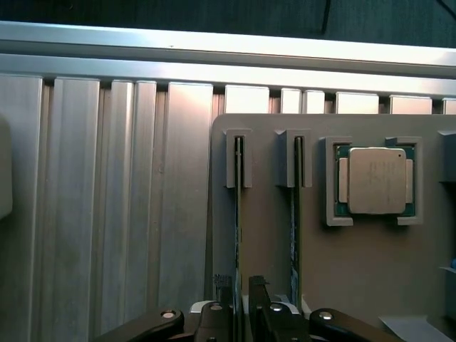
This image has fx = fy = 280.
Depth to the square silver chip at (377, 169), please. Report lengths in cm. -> 17.8
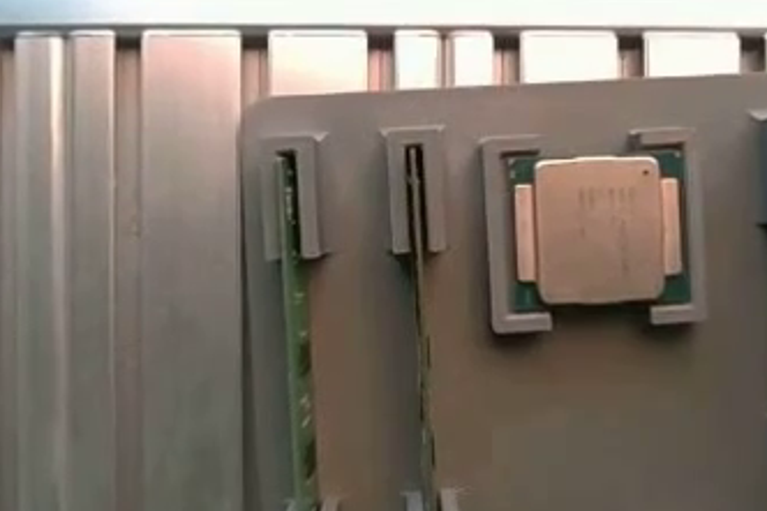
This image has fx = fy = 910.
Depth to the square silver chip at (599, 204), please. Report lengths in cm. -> 26.8
